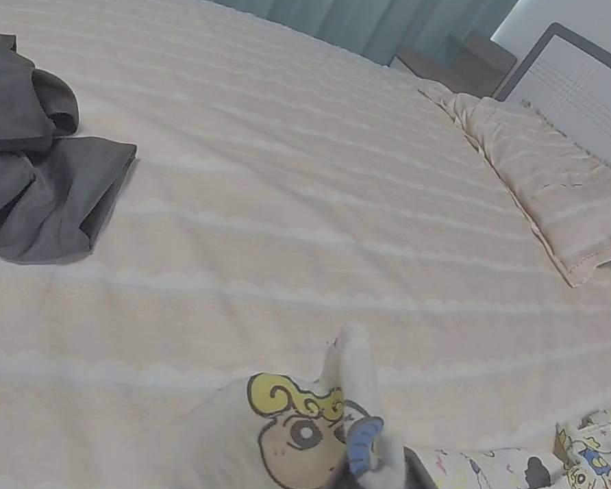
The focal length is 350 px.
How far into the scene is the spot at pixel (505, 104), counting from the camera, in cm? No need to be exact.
~96 cm
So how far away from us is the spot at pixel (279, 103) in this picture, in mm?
~561 mm
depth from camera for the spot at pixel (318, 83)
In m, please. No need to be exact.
~0.70 m
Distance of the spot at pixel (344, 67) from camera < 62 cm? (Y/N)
N
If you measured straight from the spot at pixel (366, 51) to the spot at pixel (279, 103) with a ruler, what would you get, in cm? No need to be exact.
~106 cm
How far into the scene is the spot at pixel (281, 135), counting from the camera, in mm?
~486 mm
